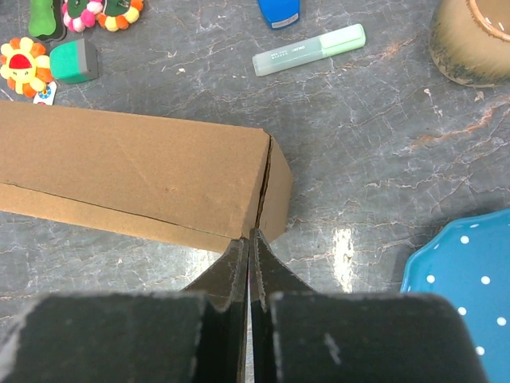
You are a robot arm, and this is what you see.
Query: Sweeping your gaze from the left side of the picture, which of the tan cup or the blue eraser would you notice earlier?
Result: the blue eraser
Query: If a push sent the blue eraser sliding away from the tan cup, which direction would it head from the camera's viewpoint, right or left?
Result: left
